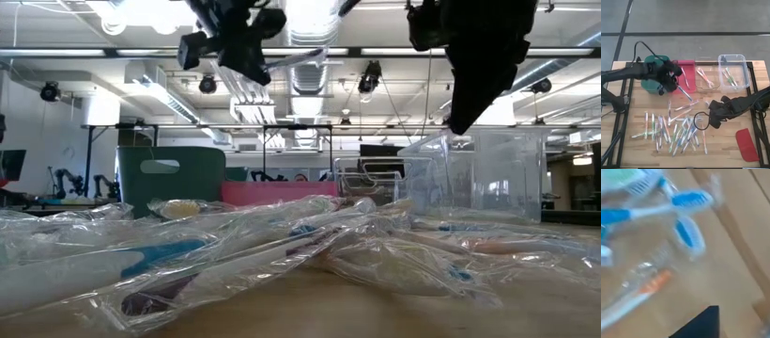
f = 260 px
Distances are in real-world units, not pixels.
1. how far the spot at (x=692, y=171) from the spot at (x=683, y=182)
Estimated: 0.5 in.
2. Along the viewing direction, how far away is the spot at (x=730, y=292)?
Depth: 8.3 in.
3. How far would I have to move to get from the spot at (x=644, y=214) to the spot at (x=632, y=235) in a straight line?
Looks like 0.8 in.
